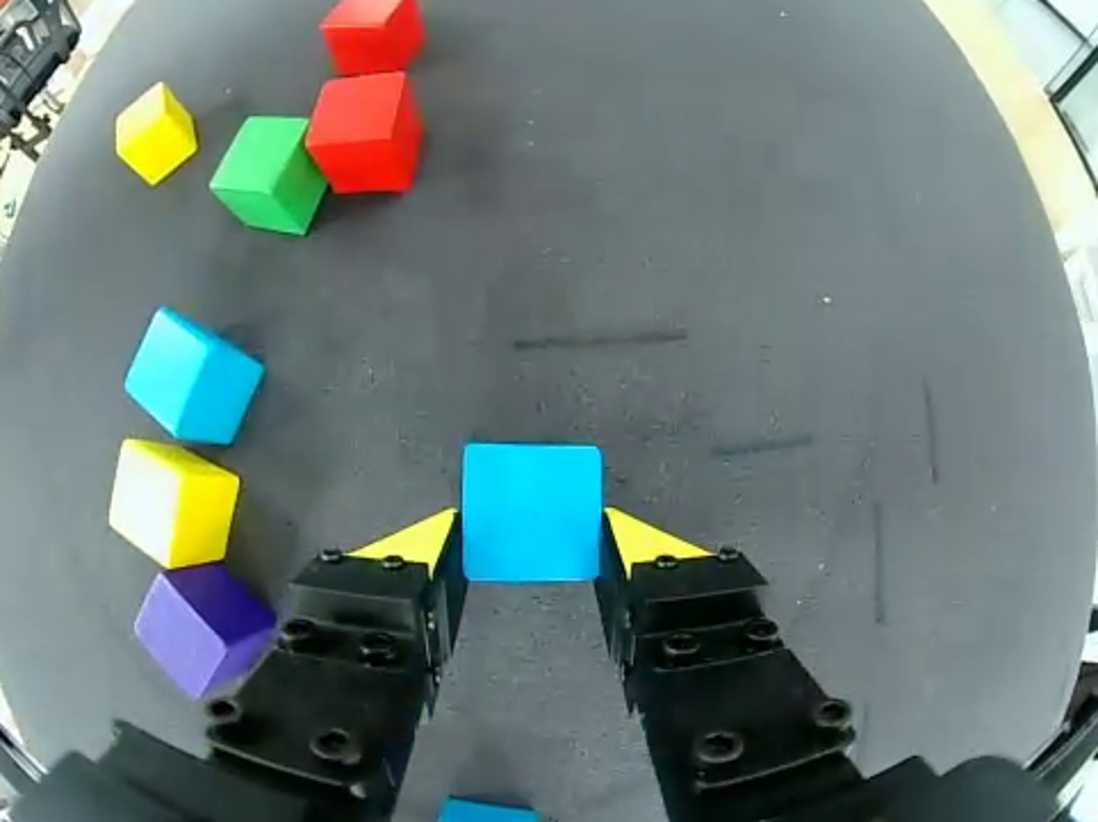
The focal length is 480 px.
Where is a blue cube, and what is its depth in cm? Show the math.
Pixel: (534, 506)
Opposite edges: (461, 512), (602, 512)
Apparent size = 602 − 461 = 141 px
Physical size ≈ 2.9 cm
Distance from the camera = focal length × physical size / apparent size = 480 × 2.9 / 141 = 9.9 cm
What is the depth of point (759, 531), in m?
0.127
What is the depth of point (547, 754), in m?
0.106
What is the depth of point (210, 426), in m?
0.118
